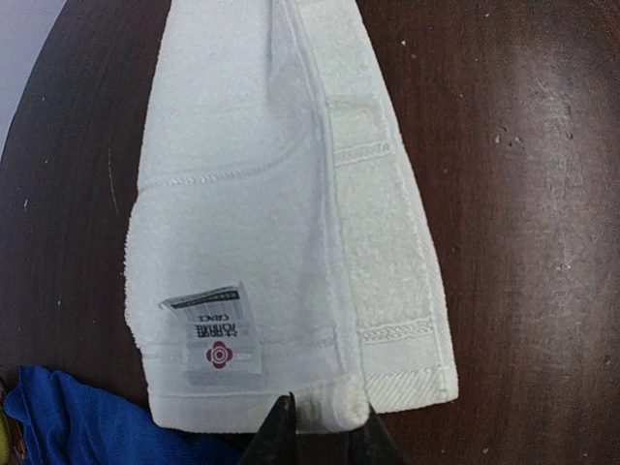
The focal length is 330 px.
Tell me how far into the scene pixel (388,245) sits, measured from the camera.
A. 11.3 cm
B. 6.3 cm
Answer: A.
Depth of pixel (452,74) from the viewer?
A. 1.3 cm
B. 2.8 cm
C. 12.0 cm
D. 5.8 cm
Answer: C.
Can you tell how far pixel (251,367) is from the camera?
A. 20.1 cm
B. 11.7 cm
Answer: B.
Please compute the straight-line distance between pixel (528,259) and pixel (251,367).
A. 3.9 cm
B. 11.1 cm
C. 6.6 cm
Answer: B.
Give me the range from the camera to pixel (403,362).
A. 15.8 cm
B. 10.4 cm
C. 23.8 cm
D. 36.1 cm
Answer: B.
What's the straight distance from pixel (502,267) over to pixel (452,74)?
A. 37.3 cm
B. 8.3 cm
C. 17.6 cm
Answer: B.
